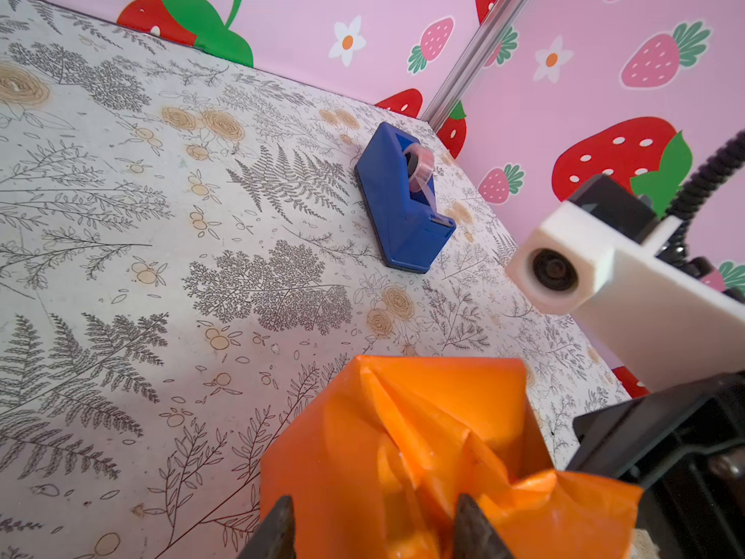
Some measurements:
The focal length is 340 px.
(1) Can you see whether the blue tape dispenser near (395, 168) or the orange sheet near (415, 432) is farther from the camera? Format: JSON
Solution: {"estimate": "blue tape dispenser"}
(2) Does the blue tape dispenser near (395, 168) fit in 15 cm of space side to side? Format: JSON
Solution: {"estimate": true}
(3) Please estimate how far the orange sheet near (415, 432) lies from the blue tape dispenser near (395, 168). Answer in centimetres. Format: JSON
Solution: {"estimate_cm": 31.9}
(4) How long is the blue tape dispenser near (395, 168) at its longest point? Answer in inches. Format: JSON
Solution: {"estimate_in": 6.5}
